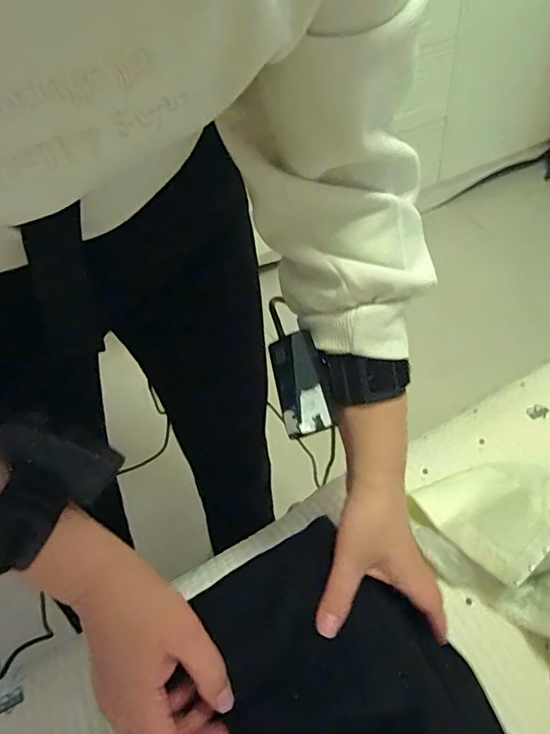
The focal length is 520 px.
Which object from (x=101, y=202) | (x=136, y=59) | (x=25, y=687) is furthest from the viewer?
(x=25, y=687)

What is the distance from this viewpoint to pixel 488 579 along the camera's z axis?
0.46 metres

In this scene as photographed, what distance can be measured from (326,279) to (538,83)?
5.304 ft

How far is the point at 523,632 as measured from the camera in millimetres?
428

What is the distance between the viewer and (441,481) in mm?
512

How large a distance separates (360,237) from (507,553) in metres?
0.29

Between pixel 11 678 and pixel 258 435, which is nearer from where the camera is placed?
pixel 11 678

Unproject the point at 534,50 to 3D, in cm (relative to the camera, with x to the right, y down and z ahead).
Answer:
(75.8, -91.6, 150.7)

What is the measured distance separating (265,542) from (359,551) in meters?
0.19

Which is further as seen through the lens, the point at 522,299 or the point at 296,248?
the point at 522,299

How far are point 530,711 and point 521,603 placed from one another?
81 mm

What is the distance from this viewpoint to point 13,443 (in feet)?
1.04

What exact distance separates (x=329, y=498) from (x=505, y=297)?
1.44m

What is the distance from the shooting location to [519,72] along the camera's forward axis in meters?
1.55

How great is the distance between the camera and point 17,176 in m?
0.23

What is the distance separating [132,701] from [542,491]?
0.35 m

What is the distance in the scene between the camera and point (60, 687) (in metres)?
0.44

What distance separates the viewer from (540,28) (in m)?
1.47

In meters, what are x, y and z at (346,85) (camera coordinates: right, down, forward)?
(0.037, -0.142, 0.266)

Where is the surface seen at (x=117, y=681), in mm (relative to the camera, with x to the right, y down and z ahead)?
(-91, 184, 298)

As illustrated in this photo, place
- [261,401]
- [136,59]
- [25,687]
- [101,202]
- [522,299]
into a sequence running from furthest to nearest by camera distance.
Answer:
[522,299]
[261,401]
[25,687]
[101,202]
[136,59]

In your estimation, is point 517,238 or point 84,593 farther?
point 517,238

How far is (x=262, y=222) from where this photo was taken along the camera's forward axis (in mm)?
348
